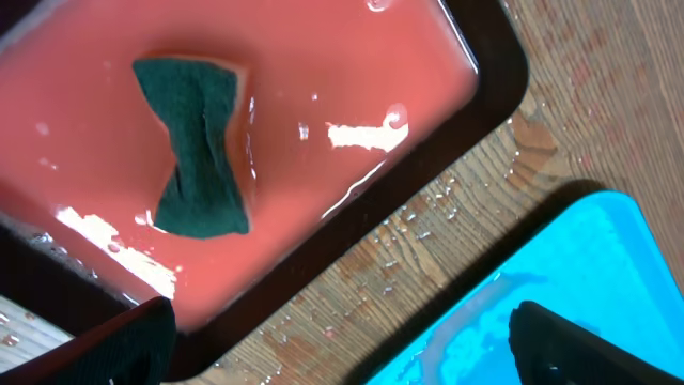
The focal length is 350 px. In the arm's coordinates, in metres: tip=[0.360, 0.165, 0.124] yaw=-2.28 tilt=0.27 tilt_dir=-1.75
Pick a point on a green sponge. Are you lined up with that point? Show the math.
Green sponge: at (198, 150)
Going straight down, the gripper lands at: (293, 185)
Offset right in the picture ~ -0.047 m
Offset up in the picture ~ 0.029 m
Picture right, in the arm's axes = (cos(yaw), sin(yaw)) = (cos(-2.28), sin(-2.28)) = (-0.651, -0.759)
Picture up, in the arm's axes = (-sin(yaw), cos(yaw)) = (0.759, -0.651)
Move = offset right * picture right + offset up * picture up = -0.047 * (-0.651, -0.759) + 0.029 * (0.759, -0.651) = (0.053, 0.017) m
New position = tip + move = (0.360, 0.165) + (0.053, 0.017) = (0.413, 0.182) m
Length of the move = sqrt(0.053**2 + 0.017**2) = 0.056 m
Lined up (within 0.02 m)? 0.056 >= 0.02, so no
